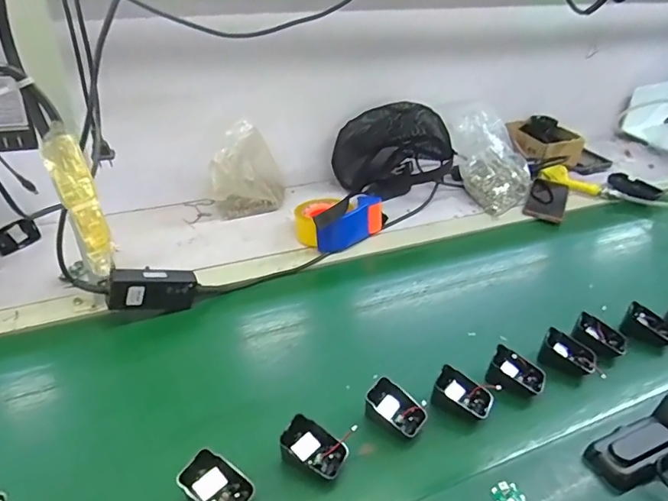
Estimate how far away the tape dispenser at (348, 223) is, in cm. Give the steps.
Opposite edges: (295, 229), (385, 219)
Physical span ≈ 16.5 cm
Span in the image = √((385 - 295)² + (229 - 219)²) = 91 px
Focal length ≈ 480 px
Depth = focal length × physical span / span in the image = 480 × 16.5 / 91 = 87.0 cm
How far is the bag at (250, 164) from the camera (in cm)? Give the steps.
Opposite edges: (244, 120), (244, 216)
Physical span ≈ 17.9 cm
Span in the image = 216 - 120 = 96 px
Depth = focal length × physical span / span in the image = 480 × 17.9 / 96 = 89.5 cm
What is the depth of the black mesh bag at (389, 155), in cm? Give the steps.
Opposite edges: (332, 152), (454, 152)
Physical span ≈ 25.4 cm
Span in the image = 454 - 332 = 122 px
Depth = focal length × physical span / span in the image = 480 × 25.4 / 122 = 99.9 cm
